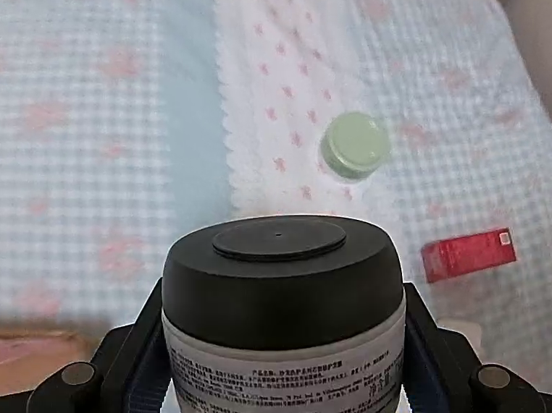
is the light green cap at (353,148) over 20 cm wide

No.

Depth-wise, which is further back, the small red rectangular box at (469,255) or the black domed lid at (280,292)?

the small red rectangular box

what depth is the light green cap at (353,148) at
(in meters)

That's 0.469 m.

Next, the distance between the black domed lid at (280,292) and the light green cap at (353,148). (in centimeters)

roughly 40.1 cm

